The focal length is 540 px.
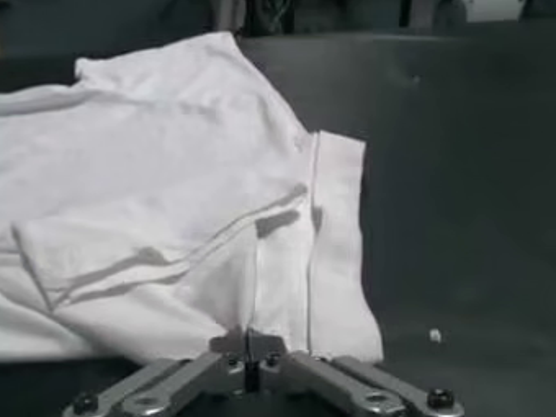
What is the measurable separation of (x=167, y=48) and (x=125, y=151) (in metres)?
0.195

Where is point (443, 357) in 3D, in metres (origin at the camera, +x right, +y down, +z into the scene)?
(0.074, 0.067, 0.249)

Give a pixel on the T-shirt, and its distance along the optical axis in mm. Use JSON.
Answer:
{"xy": [20, 198], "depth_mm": 349}

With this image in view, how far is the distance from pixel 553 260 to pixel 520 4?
2651mm

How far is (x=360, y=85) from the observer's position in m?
0.471

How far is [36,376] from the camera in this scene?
0.785ft

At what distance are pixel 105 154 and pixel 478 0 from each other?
8.427ft

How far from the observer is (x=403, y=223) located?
0.325 metres

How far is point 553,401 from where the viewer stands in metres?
0.232

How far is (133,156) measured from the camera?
1.274 ft

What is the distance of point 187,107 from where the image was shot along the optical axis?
0.445 metres

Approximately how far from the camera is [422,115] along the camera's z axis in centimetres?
42.9

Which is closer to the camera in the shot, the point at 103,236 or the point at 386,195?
the point at 103,236

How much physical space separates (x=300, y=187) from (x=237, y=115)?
0.134 m

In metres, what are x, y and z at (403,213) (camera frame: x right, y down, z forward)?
(0.074, 0.003, 0.333)

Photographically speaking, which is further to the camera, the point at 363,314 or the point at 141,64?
the point at 141,64

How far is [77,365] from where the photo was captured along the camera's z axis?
24.4 centimetres

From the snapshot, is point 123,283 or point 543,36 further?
point 543,36
